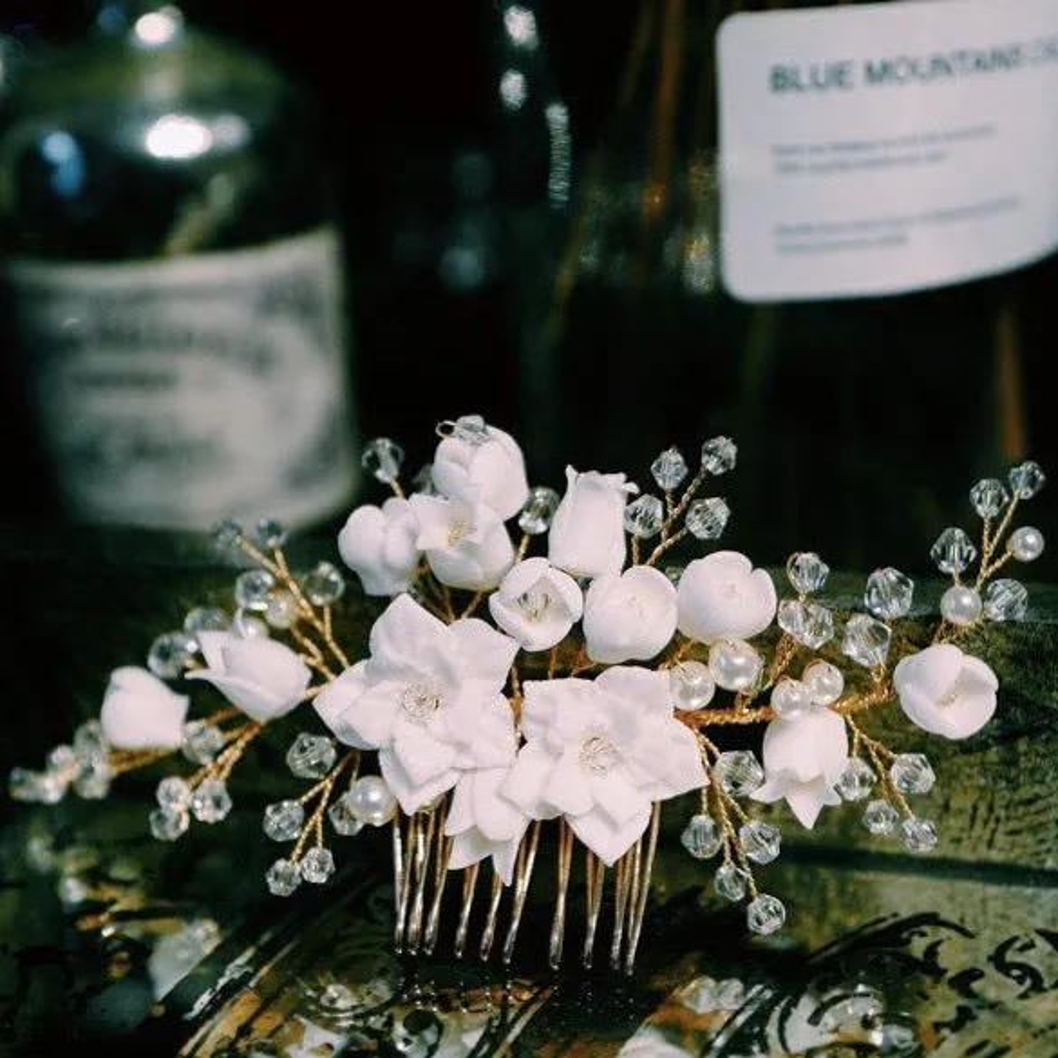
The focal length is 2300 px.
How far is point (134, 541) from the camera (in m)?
0.39
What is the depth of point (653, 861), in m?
0.37
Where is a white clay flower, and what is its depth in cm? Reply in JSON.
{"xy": [425, 700], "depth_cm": 33.8}
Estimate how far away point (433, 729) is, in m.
0.34
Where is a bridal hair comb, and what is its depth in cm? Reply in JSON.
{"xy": [552, 691], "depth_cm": 33.1}
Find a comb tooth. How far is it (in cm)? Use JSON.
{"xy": [521, 888], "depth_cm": 34.8}
